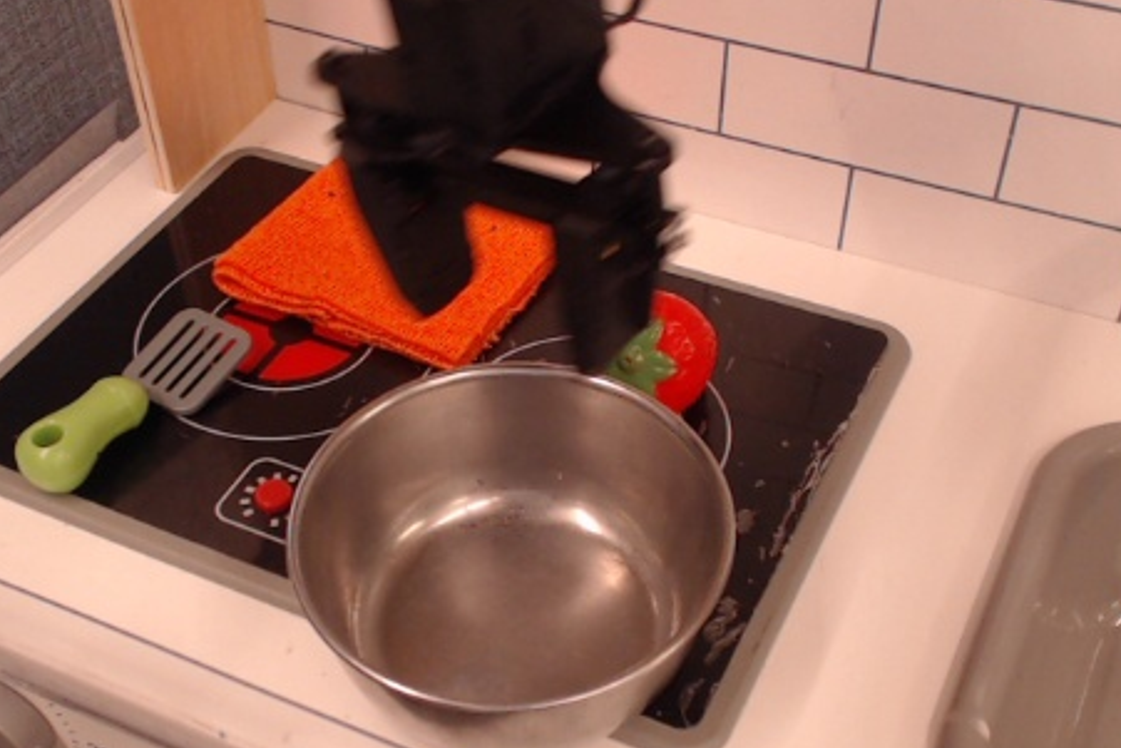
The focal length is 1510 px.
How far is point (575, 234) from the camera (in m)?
0.340
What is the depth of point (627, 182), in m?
0.341
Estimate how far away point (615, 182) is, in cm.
34.1
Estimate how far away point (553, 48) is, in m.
0.346
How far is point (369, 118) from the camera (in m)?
0.379
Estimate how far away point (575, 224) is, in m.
0.339
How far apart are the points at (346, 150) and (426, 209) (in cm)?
2.9
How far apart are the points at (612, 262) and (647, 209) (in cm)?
1.5
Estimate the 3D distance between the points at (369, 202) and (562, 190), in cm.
5.6
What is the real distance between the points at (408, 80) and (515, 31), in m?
0.030
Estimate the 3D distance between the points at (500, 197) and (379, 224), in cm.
3.8
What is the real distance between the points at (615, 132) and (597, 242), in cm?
2.4
